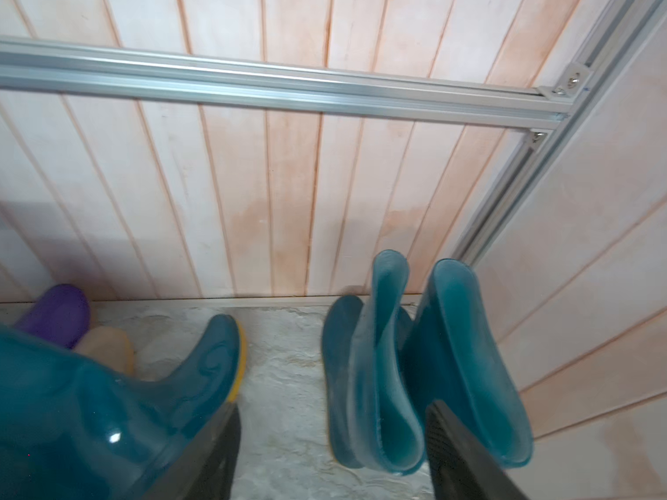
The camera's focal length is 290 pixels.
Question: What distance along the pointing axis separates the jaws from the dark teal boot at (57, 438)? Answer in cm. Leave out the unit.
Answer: 10.3

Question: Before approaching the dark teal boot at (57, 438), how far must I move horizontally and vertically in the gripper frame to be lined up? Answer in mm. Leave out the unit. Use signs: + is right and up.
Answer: -252, -173

